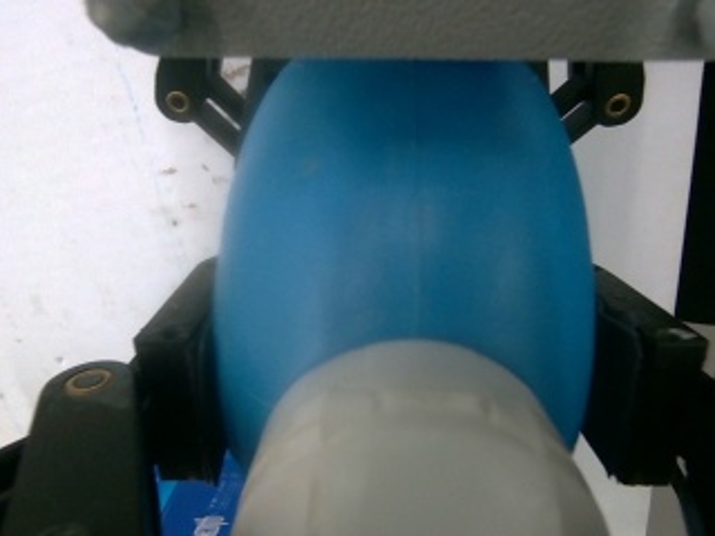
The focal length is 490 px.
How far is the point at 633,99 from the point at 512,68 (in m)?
0.048

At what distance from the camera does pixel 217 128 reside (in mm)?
116

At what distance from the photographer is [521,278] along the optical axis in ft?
0.224

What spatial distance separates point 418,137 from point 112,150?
10.58 inches

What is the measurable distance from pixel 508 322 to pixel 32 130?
31.8 centimetres

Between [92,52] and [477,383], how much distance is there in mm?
293

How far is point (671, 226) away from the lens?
0.884 feet

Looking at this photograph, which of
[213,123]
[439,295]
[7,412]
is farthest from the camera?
[7,412]

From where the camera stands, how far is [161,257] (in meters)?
0.305

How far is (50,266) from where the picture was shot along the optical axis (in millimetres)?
316

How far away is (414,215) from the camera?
0.220 ft

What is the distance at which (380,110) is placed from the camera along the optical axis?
70 millimetres

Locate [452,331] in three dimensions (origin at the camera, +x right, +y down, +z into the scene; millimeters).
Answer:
(13, 9, 66)

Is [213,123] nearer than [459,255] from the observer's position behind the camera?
No

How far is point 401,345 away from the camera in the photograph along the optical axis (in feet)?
0.213

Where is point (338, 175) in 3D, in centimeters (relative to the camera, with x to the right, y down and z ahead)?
(-0.3, -1.3, 6.9)

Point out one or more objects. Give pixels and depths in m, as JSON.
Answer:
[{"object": "blue bulb", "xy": [410, 235], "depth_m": 0.067}]

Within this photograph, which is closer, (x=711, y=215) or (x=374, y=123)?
(x=374, y=123)
